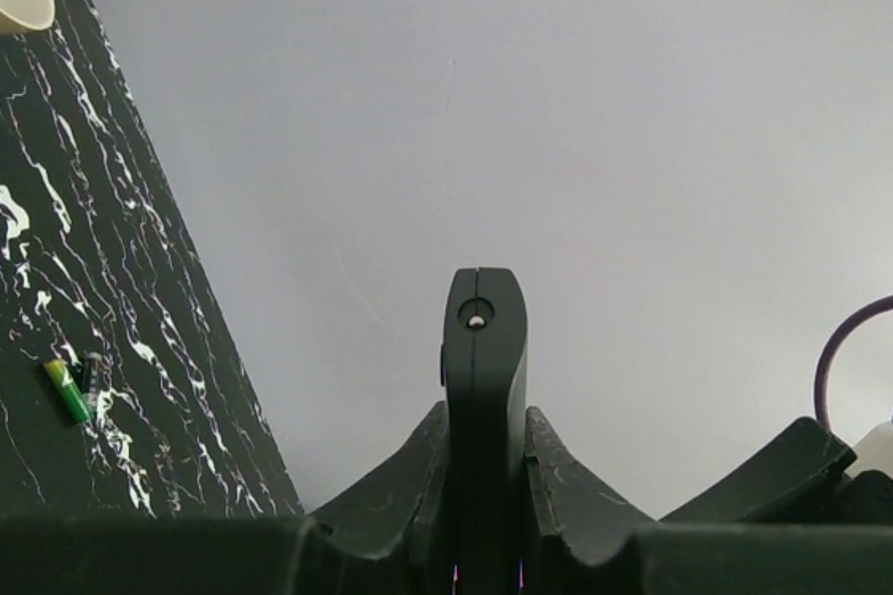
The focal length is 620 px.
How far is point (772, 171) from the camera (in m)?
0.747
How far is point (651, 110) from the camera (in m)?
0.731
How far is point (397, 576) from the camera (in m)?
0.062
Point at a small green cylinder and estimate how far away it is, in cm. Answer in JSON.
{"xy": [54, 368], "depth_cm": 38.2}
